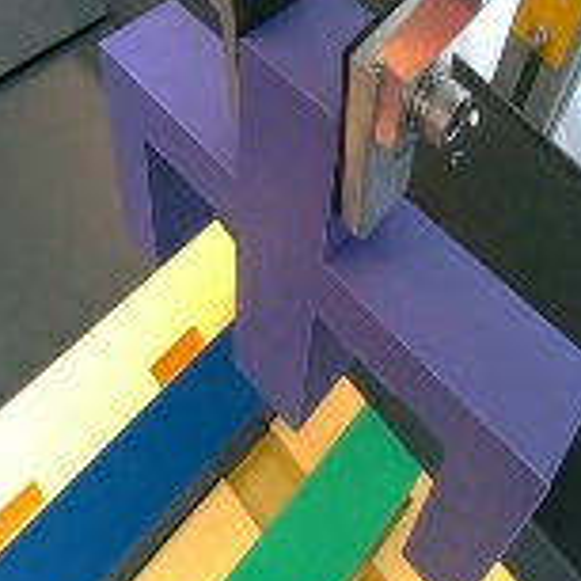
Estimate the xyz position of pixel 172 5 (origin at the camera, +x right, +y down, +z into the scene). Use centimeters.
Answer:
(-3.9, -7.2, 19.6)

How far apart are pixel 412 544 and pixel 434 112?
4.17 inches

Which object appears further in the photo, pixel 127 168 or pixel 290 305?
pixel 127 168

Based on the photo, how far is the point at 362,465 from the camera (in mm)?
284

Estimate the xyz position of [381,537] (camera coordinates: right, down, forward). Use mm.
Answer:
(43, 88, 284)

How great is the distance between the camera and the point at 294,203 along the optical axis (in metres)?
0.145

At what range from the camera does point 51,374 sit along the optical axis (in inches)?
12.45

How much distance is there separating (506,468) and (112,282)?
1.070 feet

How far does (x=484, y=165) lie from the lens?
32.4 cm

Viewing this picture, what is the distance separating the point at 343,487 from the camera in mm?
278

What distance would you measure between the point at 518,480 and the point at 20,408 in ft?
0.852

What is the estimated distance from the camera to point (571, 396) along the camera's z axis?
0.443 feet

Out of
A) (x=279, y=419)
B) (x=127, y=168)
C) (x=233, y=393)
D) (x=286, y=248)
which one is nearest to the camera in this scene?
(x=286, y=248)

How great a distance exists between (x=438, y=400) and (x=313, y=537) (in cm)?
14.6

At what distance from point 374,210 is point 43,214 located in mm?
352

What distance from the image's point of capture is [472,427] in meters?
0.134

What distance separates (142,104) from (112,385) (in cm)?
16.7

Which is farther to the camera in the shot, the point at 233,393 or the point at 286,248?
the point at 233,393

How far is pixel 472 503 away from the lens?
0.146m

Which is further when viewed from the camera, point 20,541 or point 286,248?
point 20,541

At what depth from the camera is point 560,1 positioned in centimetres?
31.2

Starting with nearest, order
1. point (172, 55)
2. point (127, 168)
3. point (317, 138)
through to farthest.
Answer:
point (317, 138), point (172, 55), point (127, 168)

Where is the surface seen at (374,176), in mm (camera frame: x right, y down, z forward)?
(18, -18, 126)
